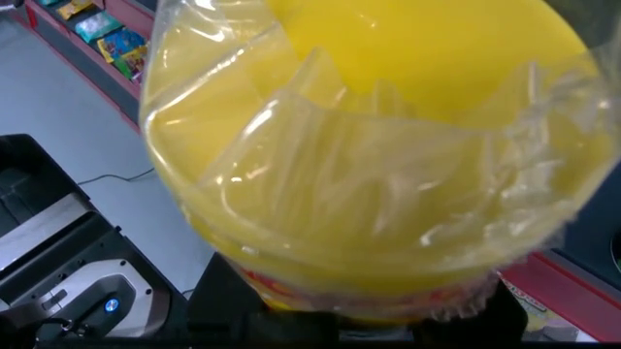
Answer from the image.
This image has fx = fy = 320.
(1) Ranking pixel (49, 324) and pixel (81, 80) by distance from the camera, which comes out farther?
A: pixel (81, 80)
B: pixel (49, 324)
Solution: A
(2) Relative to the camera, is pixel (40, 214) nearer than pixel (90, 107)?
A: Yes
B: No
Solution: A
(3) How far would I have to move to get from pixel (34, 48) to pixel (79, 88) in a straight line?
A: 1.12 metres
B: 0.53 metres
C: 0.25 metres
Solution: B
